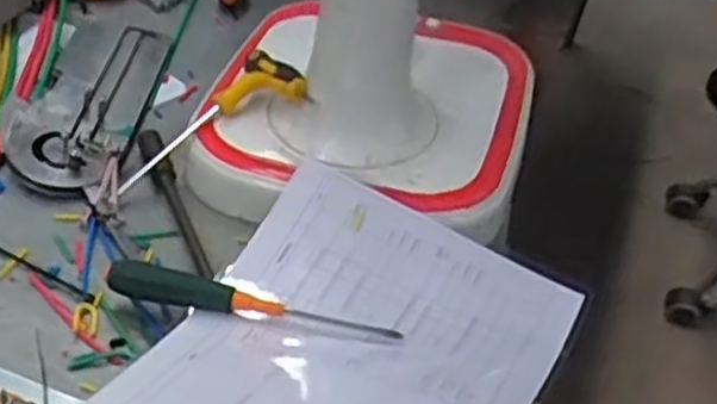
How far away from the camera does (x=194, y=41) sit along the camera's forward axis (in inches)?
32.77

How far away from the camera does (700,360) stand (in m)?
1.424

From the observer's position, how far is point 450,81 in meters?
0.737

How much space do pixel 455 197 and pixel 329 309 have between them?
4.91 inches

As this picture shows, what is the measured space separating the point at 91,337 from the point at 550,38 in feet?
1.853

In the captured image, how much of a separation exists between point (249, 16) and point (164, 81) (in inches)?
6.97

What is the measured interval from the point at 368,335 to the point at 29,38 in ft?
1.589

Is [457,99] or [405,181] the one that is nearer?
[405,181]

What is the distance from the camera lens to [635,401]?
4.419 feet

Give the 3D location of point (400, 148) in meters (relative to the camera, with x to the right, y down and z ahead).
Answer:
(0.028, -0.038, 0.646)

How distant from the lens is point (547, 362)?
0.543 metres

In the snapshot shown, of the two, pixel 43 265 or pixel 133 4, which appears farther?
pixel 133 4

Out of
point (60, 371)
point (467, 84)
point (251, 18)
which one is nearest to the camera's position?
point (60, 371)

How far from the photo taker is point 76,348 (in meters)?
0.529

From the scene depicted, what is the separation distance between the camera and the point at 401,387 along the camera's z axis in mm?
501

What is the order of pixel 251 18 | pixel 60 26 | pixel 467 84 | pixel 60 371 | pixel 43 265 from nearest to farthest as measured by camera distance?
pixel 60 371, pixel 43 265, pixel 467 84, pixel 60 26, pixel 251 18

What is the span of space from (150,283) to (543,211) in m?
1.143

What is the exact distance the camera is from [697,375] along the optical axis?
1.402 m

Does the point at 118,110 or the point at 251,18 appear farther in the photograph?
the point at 251,18

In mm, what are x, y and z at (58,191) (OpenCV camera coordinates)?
(-227, -9, 633)

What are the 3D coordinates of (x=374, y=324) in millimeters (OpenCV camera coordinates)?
(9, 77, 552)

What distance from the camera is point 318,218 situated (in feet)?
2.008

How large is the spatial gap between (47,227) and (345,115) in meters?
0.234
